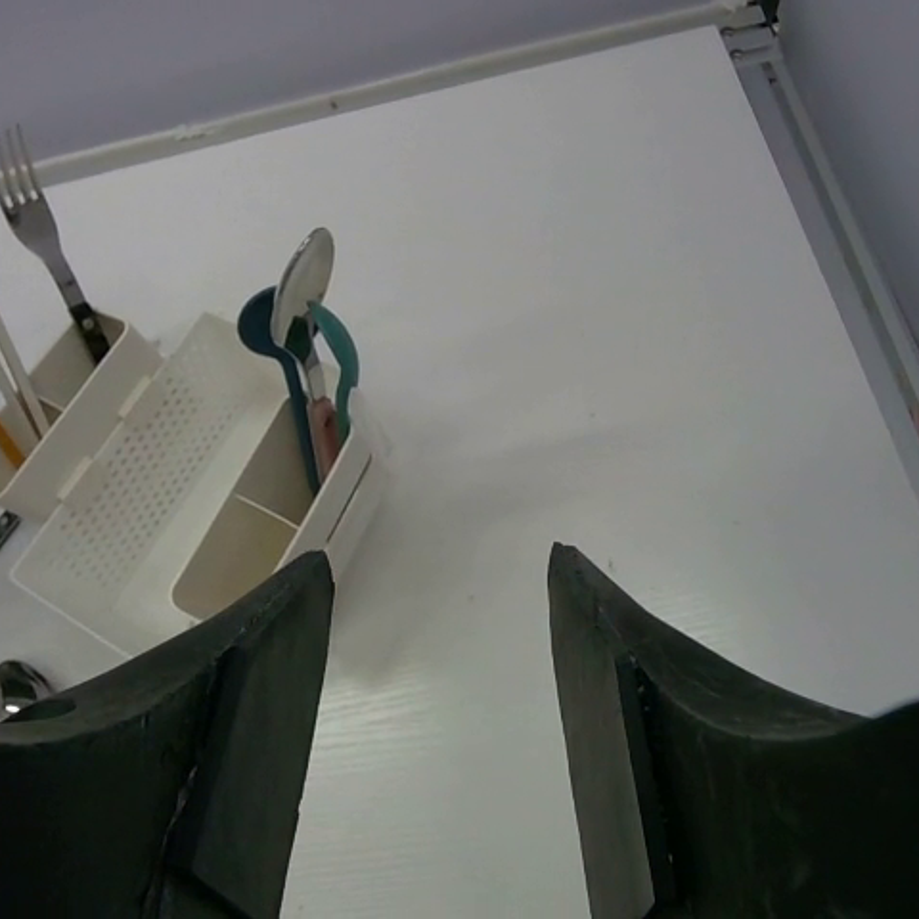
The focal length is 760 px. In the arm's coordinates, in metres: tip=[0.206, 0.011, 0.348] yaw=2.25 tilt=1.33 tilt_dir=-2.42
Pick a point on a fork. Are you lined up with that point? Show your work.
Fork: pixel (22, 196)
Spot straight below the gripper: (554, 738)
Gap right in the picture ≈ -0.263 m
Gap up in the picture ≈ 0.269 m
Picture right, in the arm's axes = (cos(yaw), sin(yaw)) = (cos(2.25), sin(2.25)) = (-0.628, 0.778)
Picture up, in the arm's axes = (-sin(yaw), cos(yaw)) = (-0.778, -0.628)
Move = gap right × picture right + gap up × picture up = -0.263 × (-0.628, 0.778) + 0.269 × (-0.778, -0.628) = (-0.044, -0.374) m
New position = tip + move = (0.206, 0.011) + (-0.044, -0.374) = (0.162, -0.363) m
Distance to move = √((-0.044)² + (-0.374)²) = 0.377 m
Lined up (within 0.02 m)? 0.377 ≥ 0.02, so no
